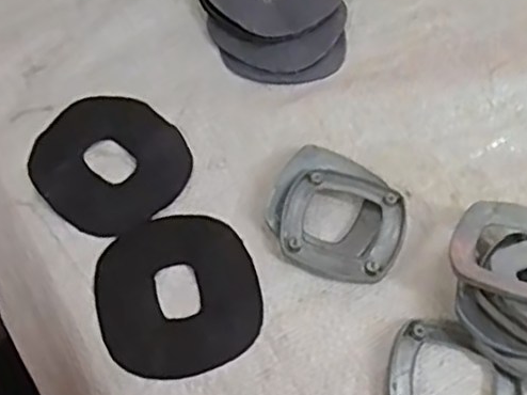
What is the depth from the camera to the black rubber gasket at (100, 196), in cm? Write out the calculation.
Opposite edges: (60, 217), (161, 116)
True size parallel to the image plane ≈ 7.7 cm
Size in pixels = sqrt((161 - 60)^2 + (217 - 116)^2) = 143 px
Focal length ≈ 700 px
Depth = focal length * true size / size in pixels = 700 * 7.7 / 143 = 37.7 cm
